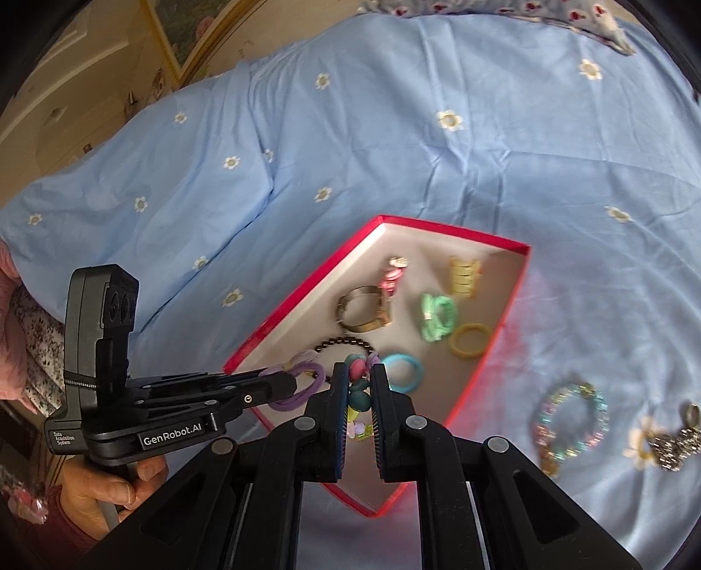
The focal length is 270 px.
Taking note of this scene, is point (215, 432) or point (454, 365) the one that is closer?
point (215, 432)

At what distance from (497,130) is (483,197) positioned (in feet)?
0.48

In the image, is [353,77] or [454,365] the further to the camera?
[353,77]

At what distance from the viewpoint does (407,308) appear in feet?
0.90

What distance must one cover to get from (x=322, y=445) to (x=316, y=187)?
0.64m

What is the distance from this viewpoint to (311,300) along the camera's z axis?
0.32m

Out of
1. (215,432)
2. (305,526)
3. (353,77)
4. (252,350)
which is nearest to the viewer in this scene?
(215,432)

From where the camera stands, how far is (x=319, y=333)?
11.36 inches

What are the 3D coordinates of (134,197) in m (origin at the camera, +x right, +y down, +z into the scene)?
(-0.616, -0.285, 0.517)

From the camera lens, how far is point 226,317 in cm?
41.7

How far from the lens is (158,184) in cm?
56.5

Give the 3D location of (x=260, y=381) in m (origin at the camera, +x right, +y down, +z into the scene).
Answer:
(-0.063, 0.054, 0.166)

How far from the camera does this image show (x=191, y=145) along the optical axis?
61.5 centimetres

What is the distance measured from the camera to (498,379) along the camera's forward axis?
7.38 inches

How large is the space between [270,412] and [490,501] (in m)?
0.22

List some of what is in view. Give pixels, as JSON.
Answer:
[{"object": "ring", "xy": [675, 443]}, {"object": "pastel beaded bracelet", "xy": [569, 421]}]

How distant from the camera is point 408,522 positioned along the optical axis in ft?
0.44

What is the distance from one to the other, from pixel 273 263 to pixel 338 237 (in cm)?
13.1
